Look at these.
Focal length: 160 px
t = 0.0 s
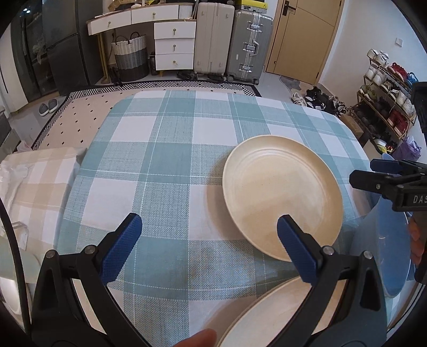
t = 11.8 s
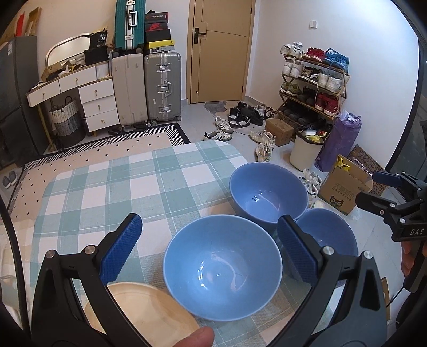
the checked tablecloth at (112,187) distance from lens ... 48.0 centimeters
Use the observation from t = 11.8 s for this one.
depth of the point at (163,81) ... 176.4 centimeters
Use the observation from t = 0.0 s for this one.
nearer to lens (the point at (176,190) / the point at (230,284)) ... the point at (230,284)
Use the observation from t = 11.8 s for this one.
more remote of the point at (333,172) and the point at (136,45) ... the point at (136,45)
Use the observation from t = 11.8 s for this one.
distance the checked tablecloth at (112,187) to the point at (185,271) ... 38.1 centimeters
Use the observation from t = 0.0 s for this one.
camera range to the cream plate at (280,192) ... 26.0 centimeters
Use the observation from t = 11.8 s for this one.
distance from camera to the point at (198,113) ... 246.6 centimeters
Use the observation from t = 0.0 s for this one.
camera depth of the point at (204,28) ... 128.6 centimeters
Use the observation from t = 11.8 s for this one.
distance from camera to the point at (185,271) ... 26.0 centimeters
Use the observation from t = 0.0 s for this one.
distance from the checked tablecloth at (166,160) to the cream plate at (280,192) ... 20.9 centimeters
